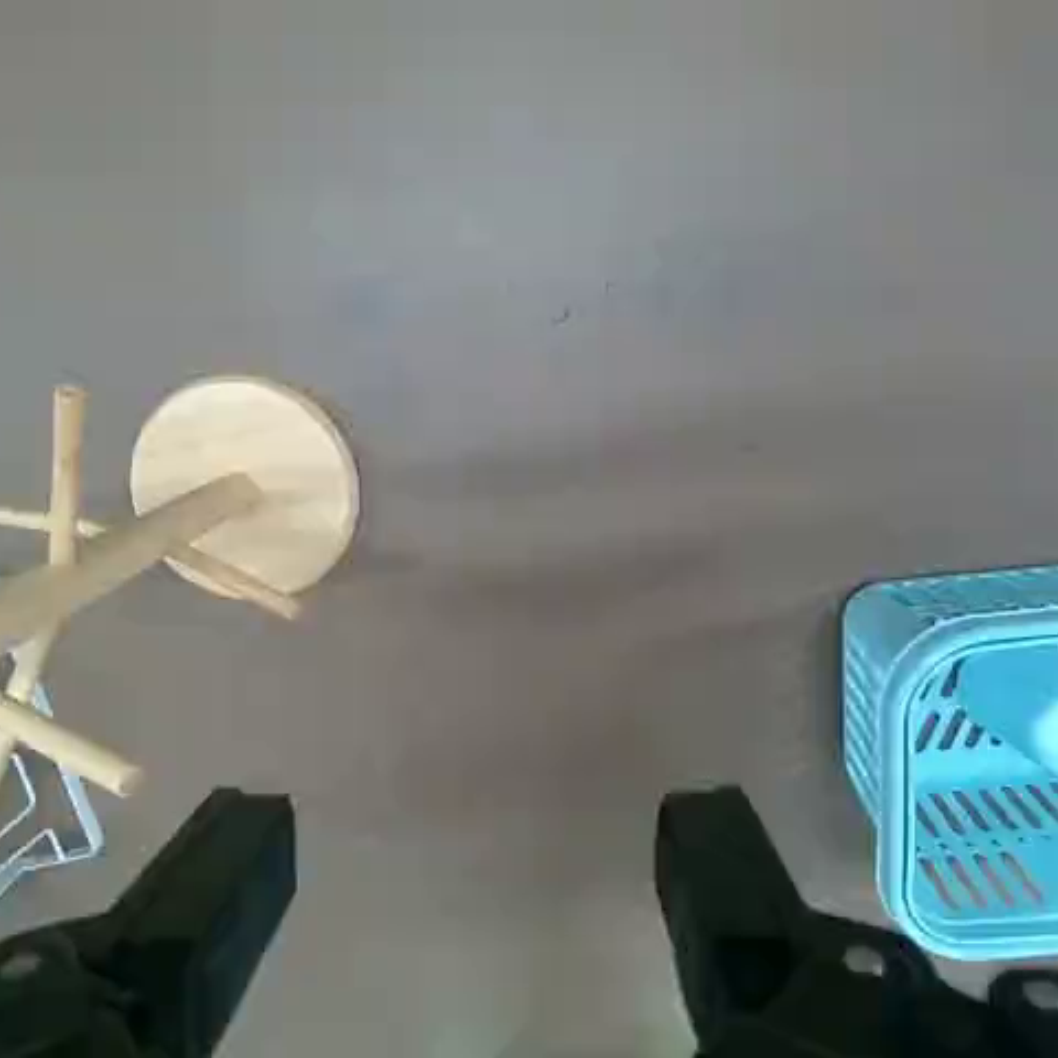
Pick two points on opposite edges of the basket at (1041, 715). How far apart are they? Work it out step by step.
Real span ≈ 22.6 cm
Opposite edges: (1039, 567), (1039, 955)
Span in pixels = 955 - 567 = 388 px
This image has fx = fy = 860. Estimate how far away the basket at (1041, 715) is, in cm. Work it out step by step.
Distance = focal length · real span / span in pixels = 860 · 22.6 / 388 = 50.1 cm
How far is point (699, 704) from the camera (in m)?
0.598
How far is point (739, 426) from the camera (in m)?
0.548
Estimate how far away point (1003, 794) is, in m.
0.580
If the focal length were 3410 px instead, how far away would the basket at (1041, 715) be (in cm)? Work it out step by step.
Distance = focal length · real span / span in pixels = 3410 · 22.6 / 388 = 198.6 cm
